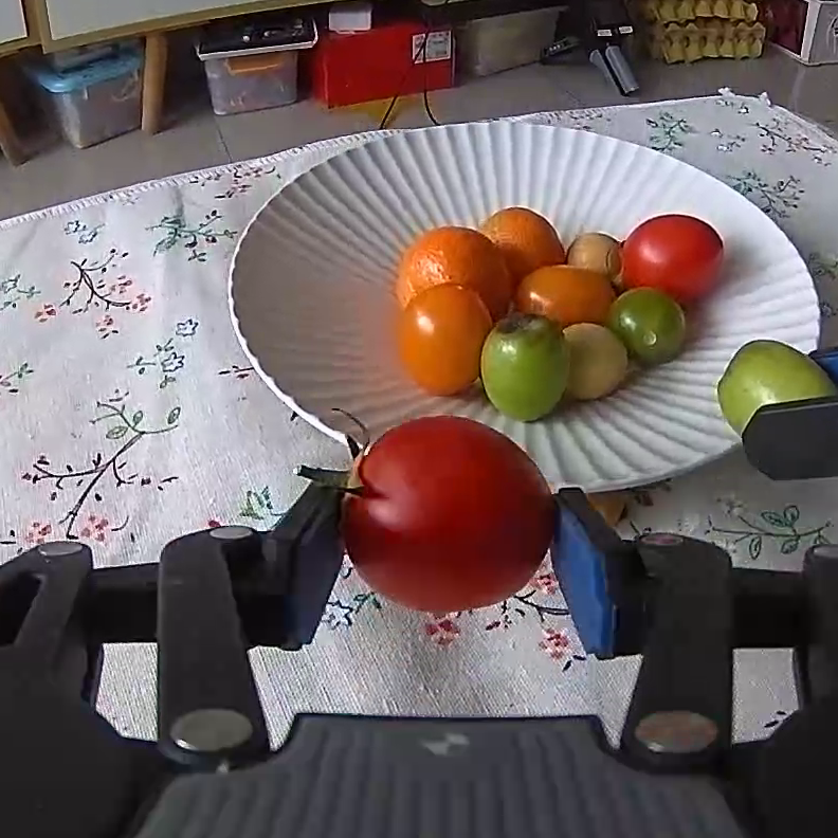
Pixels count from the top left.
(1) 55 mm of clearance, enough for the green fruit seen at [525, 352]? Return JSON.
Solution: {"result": true}
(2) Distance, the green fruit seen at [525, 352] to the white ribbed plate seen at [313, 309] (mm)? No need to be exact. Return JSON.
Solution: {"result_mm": 86}
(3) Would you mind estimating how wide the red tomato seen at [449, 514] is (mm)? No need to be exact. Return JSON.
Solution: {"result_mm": 36}
